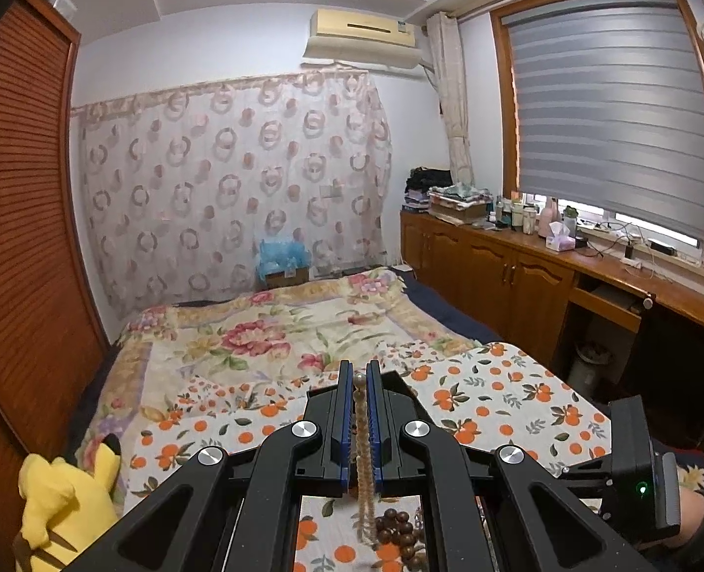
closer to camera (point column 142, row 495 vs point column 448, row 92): Point column 142, row 495
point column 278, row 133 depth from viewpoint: 1.87m
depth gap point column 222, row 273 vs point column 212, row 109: 0.41m
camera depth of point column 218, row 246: 1.96m
